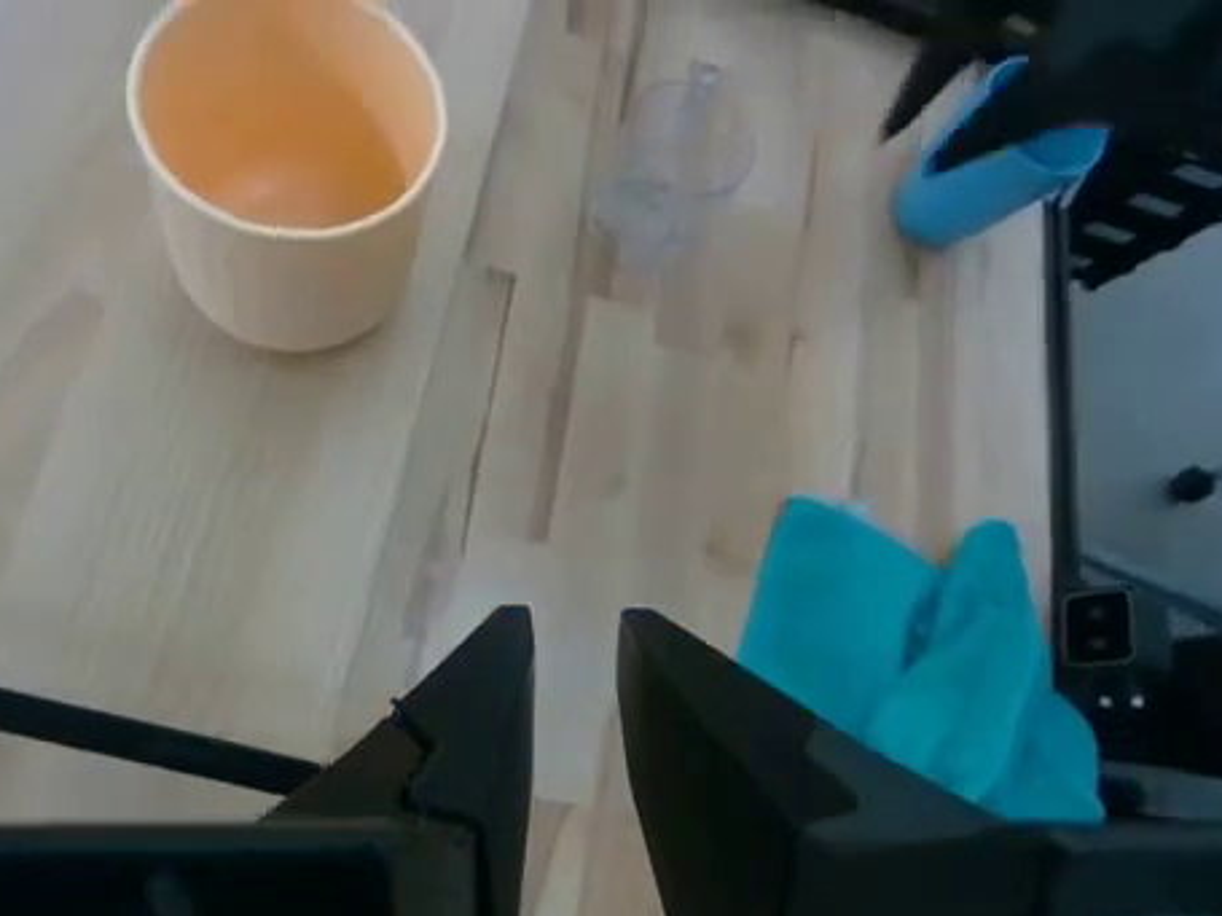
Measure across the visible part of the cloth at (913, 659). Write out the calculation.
Real size ≈ 17.6 cm
Edges: (743, 639), (1050, 675)
Apparent size = √((1050 − 743)² + (675 − 639)²) = 309 px
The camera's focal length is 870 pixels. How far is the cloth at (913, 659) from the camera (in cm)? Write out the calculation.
Distance = focal length × real size ÷ apparent size = 870 × 17.6 ÷ 309 = 49.6 cm
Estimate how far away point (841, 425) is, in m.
0.530
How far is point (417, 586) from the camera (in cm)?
44.9
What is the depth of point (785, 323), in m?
0.542
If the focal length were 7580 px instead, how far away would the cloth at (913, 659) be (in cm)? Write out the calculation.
Distance = focal length × real size ÷ apparent size = 7580 × 17.6 ÷ 309 = 431.7 cm
